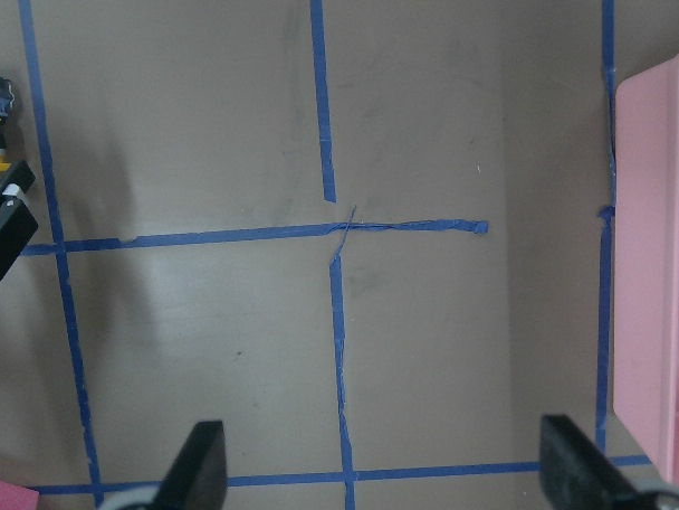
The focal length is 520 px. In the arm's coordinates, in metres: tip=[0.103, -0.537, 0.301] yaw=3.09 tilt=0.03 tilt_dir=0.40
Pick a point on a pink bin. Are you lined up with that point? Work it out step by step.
Pink bin: pixel (654, 263)
Spot straight below the gripper: (365, 270)
Error right in the picture ~ 0.214 m
Error up in the picture ~ 0.015 m
Picture right, in the arm's axes = (cos(yaw), sin(yaw)) = (cos(3.09), sin(3.09)) = (-0.999, 0.052)
Picture up, in the arm's axes = (-sin(yaw), cos(yaw)) = (-0.052, -0.999)
Move = error right * picture right + error up * picture up = 0.214 * (-0.999, 0.052) + 0.015 * (-0.052, -0.999) = (-0.215, -0.004) m
Target = tip + move = (0.103, -0.537) + (-0.215, -0.004) = (-0.112, -0.541) m
Length of the move = sqrt((-0.215)**2 + (-0.004)**2) = 0.215 m
Lined up (within 0.02 m)? 0.215 >= 0.02, so no
